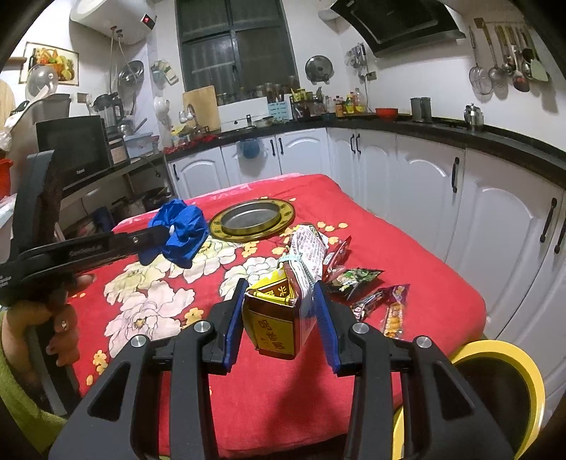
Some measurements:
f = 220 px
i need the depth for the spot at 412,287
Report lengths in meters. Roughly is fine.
approx. 0.24 meters
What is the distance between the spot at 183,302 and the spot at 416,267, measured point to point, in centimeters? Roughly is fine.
approx. 35 centimeters
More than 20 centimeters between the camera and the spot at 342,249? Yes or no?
yes
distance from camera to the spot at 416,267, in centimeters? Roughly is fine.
approx. 27 centimeters
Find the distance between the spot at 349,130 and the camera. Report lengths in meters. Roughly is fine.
approx. 1.22 meters
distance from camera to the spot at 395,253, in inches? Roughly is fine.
approx. 12 inches
